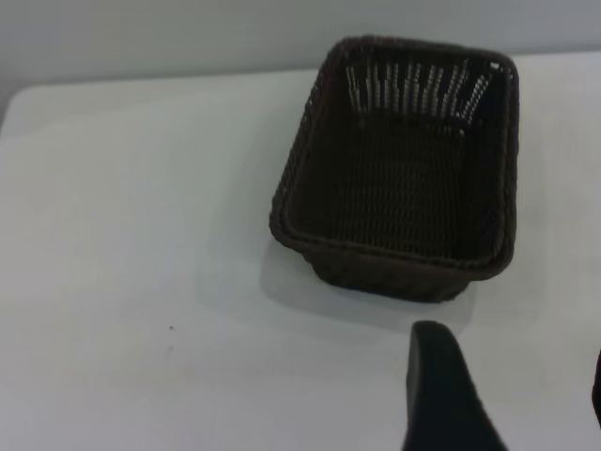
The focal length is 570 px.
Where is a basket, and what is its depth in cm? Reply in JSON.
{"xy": [403, 178], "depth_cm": 61.4}
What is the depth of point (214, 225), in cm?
59.2
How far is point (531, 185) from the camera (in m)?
0.626
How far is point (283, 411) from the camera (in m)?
0.475
